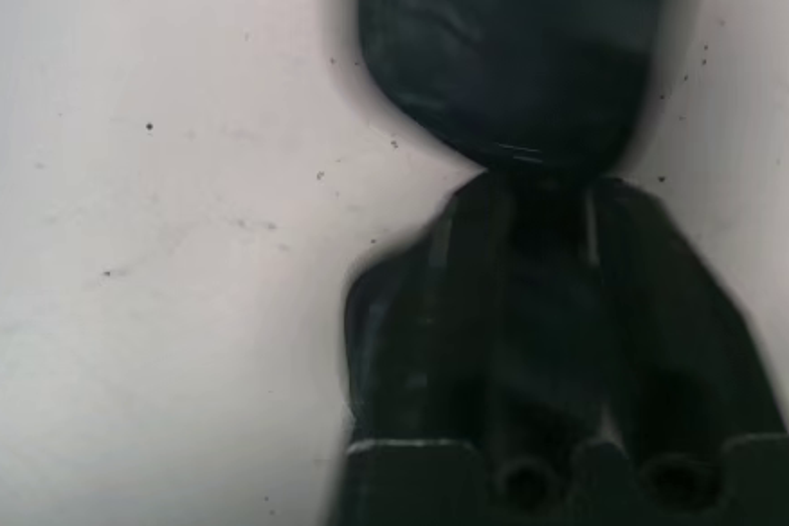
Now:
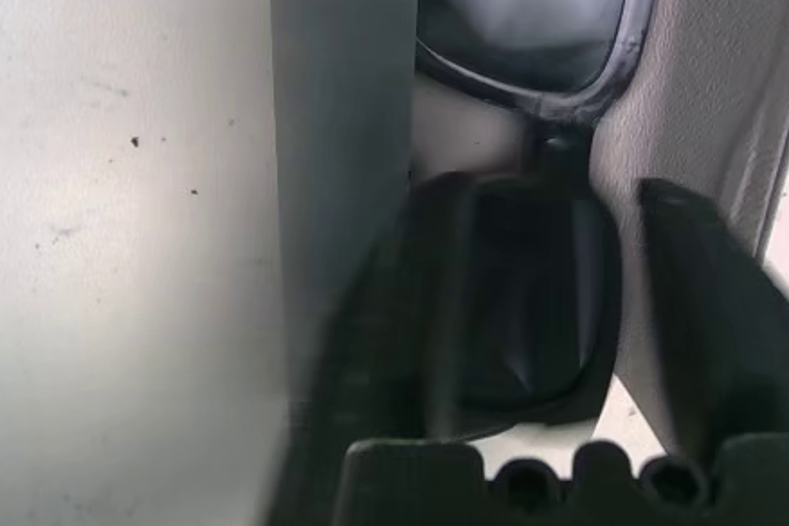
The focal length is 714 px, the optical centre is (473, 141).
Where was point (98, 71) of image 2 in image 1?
out of view
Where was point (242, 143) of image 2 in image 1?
out of view
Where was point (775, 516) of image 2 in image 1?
on the gripper
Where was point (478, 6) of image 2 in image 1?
out of view
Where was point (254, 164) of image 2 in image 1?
out of view
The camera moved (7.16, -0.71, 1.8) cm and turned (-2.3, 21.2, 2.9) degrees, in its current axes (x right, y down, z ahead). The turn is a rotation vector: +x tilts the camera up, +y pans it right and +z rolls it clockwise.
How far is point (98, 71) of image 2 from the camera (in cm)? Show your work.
Same point in image 1: out of view, so can't triangulate
Depth ≈ 12.2 cm
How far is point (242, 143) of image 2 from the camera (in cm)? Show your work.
Same point in image 1: out of view, so can't triangulate
Depth ≈ 13.8 cm
